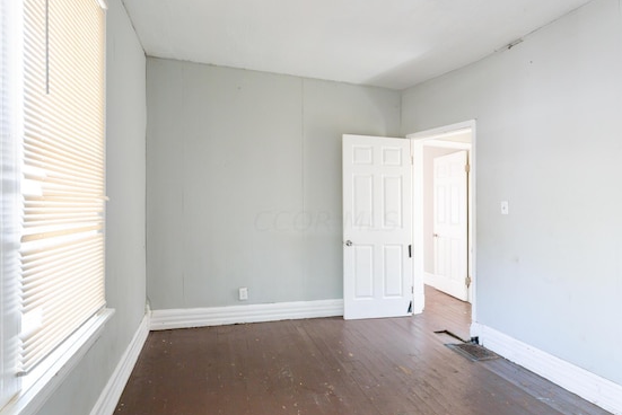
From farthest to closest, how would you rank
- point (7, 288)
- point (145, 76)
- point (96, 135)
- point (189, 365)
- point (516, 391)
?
point (145, 76), point (189, 365), point (516, 391), point (96, 135), point (7, 288)

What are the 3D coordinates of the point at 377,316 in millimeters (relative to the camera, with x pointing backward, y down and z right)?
(-4077, 1286, 788)

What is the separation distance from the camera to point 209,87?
151 inches

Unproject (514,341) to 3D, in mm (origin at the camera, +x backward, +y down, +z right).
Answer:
(-2926, 1154, 1752)

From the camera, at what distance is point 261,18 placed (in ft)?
9.30

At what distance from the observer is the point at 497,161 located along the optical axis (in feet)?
10.3

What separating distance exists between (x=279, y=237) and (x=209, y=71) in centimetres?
192

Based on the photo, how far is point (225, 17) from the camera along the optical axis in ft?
9.30

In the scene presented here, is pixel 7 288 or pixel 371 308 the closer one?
pixel 7 288

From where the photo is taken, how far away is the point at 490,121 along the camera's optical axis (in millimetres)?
3222

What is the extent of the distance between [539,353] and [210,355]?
8.89ft

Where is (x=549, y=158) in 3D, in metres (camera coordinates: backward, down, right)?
(-2.68, -0.38, 1.85)

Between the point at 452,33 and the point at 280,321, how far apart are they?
328cm

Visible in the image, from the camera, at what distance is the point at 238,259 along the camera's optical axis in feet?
12.7

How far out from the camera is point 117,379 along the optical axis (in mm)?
2363

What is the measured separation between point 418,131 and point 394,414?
3.08m

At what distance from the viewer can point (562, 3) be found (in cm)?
245

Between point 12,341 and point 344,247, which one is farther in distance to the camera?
point 344,247

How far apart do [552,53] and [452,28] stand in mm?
780

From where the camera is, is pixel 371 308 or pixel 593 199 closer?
pixel 593 199

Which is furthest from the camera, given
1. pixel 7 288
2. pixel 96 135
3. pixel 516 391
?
pixel 516 391

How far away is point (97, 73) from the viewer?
2045 mm

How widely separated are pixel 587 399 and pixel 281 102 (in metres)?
3.78
